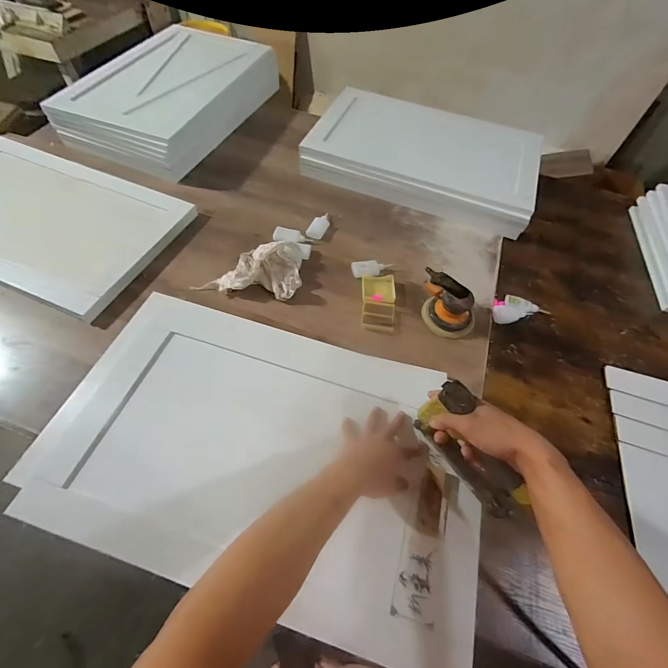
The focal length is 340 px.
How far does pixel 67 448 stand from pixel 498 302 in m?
0.893

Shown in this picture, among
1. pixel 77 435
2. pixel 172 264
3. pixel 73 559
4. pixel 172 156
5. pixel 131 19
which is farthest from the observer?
pixel 131 19

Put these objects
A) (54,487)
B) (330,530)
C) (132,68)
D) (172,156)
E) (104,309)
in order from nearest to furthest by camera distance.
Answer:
(330,530) → (54,487) → (104,309) → (172,156) → (132,68)

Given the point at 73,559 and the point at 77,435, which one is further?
the point at 73,559

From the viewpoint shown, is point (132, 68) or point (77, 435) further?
point (132, 68)

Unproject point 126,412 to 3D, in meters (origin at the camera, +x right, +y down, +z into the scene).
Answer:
(-0.344, 0.130, 0.556)

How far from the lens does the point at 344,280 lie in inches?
33.05

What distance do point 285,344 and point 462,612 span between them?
477mm

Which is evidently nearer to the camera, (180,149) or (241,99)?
(180,149)

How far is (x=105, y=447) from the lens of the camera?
0.526 metres

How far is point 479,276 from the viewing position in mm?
868

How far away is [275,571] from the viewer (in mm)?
284

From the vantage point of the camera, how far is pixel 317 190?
1.011 metres

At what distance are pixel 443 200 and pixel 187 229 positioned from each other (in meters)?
0.700

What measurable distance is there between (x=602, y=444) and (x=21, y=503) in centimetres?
96.2

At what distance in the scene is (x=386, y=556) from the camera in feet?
1.543

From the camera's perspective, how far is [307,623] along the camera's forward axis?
41.5cm

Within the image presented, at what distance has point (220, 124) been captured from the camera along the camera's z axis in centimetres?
104.0

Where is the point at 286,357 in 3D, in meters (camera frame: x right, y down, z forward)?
(-0.089, 0.045, 0.627)

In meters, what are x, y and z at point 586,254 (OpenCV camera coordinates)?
(0.764, -0.239, 1.014)

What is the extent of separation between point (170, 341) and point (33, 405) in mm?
267

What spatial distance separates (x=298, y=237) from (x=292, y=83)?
6.492 feet

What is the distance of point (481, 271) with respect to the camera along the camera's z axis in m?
0.877
